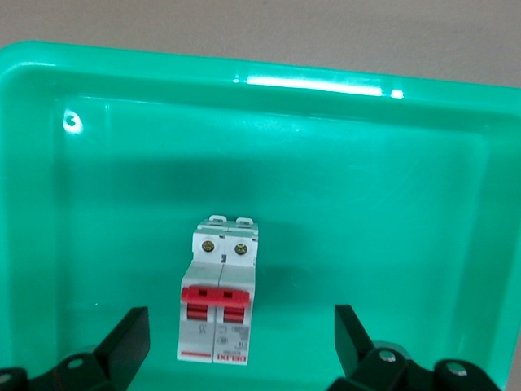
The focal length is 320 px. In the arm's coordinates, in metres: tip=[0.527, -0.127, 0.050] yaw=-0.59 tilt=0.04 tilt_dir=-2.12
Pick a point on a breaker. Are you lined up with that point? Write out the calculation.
Breaker: at (216, 303)
Spot straight below the gripper: (241, 311)
Offset right in the picture ≈ -0.011 m
Offset up in the picture ≈ 0.013 m
Picture right, in the arm's axes = (cos(yaw), sin(yaw)) = (cos(-0.59), sin(-0.59)) = (0.831, -0.556)
Picture up, in the arm's axes = (-sin(yaw), cos(yaw)) = (0.556, 0.831)
Move = offset right × picture right + offset up × picture up = -0.011 × (0.831, -0.556) + 0.013 × (0.556, 0.831) = (-0.002, 0.017) m
Target = tip + move = (0.527, -0.127) + (-0.002, 0.017) = (0.525, -0.110) m
Distance to move = √((-0.002)² + 0.017²) = 0.017 m
Lined up (within 0.02 m)? 0.017 < 0.02, so yes
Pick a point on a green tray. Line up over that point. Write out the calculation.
Green tray: at (243, 64)
Spot straight below the gripper: (241, 311)
Offset right in the picture ≈ 0.003 m
Offset up in the picture ≈ 0.127 m
Picture right, in the arm's axes = (cos(yaw), sin(yaw)) = (cos(-0.59), sin(-0.59)) = (0.831, -0.556)
Picture up, in the arm's axes = (-sin(yaw), cos(yaw)) = (0.556, 0.831)
Move = offset right × picture right + offset up × picture up = 0.003 × (0.831, -0.556) + 0.127 × (0.556, 0.831) = (0.073, 0.104) m
Target = tip + move = (0.527, -0.127) + (0.073, 0.104) = (0.600, -0.023) m
Distance to move = √(0.073² + 0.104²) = 0.127 m
Lined up before moving (within 0.02 m)? 0.127 ≥ 0.02, so no
